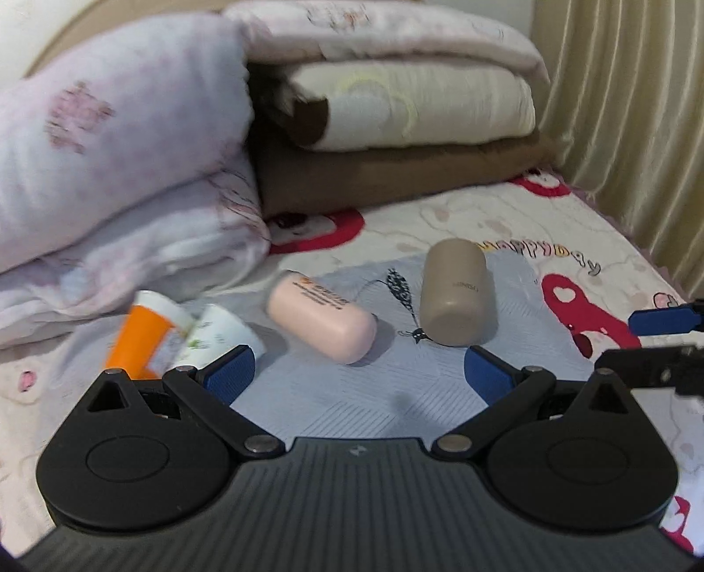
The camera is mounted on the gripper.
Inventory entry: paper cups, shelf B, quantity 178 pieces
> Depth reading at the orange cup at pixel column 141, row 335? [cm]
about 25.7 centimetres
> In this picture, how far from the camera is the pale blue cloth at pixel column 352, row 396? [cm]
about 29.4 centimetres
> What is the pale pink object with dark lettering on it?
A pink cup or tumbler
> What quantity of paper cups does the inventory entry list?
The entry lists 178 pieces.
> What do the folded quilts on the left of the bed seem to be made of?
They seem to be made of soft fabric.
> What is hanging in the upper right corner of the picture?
It is a beige curtain hanging in folds.
> How far is the taupe cup at pixel column 456, row 293 away from the pink cup at pixel column 324, row 324? [cm]
about 12.7 centimetres
